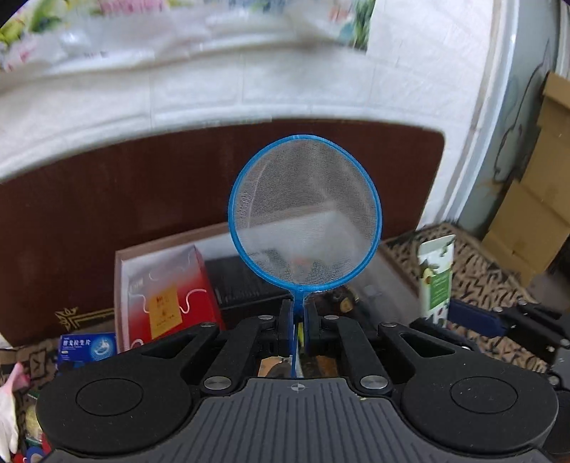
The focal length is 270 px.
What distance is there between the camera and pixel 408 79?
14.29 inches

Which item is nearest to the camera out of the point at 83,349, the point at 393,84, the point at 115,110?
the point at 115,110

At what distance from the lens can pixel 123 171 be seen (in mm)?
223

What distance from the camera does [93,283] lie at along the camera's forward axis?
10.76 inches

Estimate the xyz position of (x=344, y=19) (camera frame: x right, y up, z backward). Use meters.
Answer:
(0.049, 0.227, -0.196)

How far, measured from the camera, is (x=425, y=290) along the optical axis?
158 mm

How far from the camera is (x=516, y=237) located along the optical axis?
2.948 feet

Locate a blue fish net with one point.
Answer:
[305, 214]

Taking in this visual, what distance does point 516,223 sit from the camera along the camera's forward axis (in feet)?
2.903

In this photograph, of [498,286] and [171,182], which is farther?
[498,286]

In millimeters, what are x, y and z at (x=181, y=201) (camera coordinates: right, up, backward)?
(-129, 47, -279)

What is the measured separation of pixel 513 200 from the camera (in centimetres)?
87.1

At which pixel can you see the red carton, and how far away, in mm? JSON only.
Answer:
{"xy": [171, 296], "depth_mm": 239}

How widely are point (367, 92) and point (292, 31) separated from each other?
171 millimetres

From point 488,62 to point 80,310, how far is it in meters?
0.979

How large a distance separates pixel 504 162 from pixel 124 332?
1.211m

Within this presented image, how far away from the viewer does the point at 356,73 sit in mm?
316

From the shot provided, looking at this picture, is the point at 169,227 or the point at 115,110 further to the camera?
the point at 169,227

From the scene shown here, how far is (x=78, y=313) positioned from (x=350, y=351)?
0.398 meters
